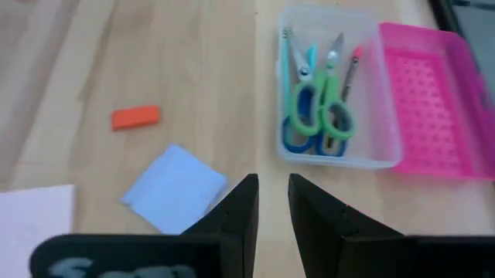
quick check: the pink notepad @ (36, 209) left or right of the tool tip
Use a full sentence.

Relative to the end effector, the pink notepad @ (36, 209) falls on the left.

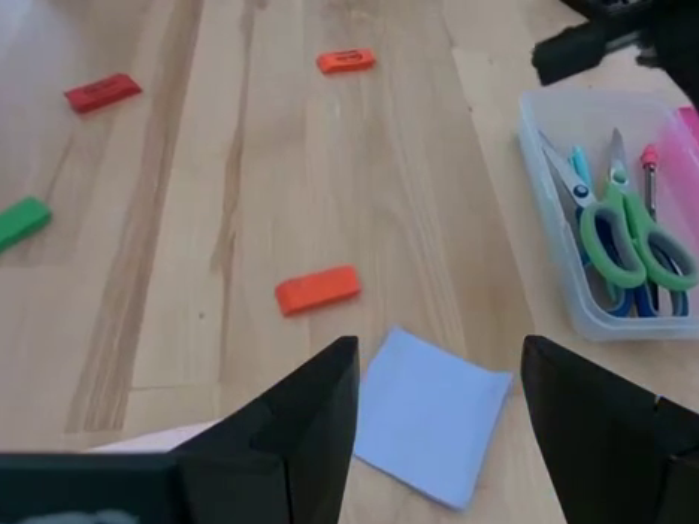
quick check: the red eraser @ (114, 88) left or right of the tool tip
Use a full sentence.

Relative to the end effector, the red eraser @ (114, 88) falls on the left.

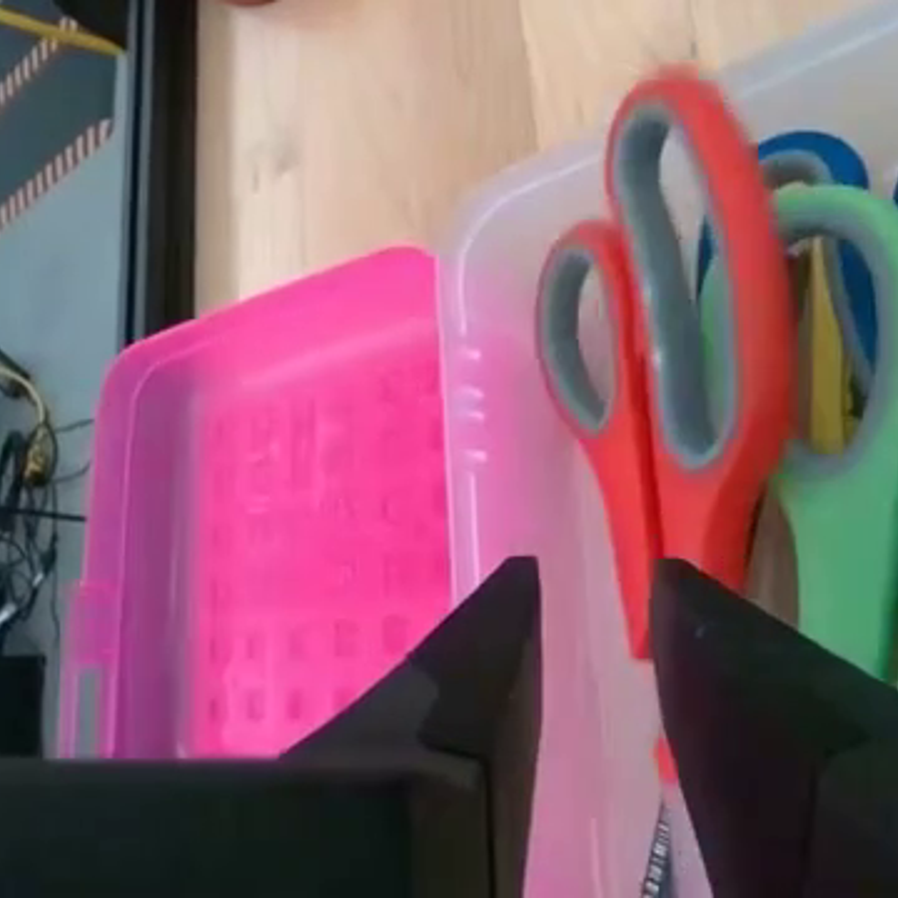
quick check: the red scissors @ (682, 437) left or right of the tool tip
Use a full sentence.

Relative to the end effector, the red scissors @ (682, 437) falls on the right.

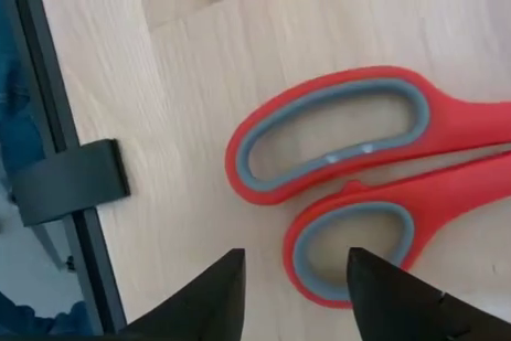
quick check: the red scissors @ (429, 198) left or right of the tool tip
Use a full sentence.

Relative to the end effector, the red scissors @ (429, 198) falls on the right.

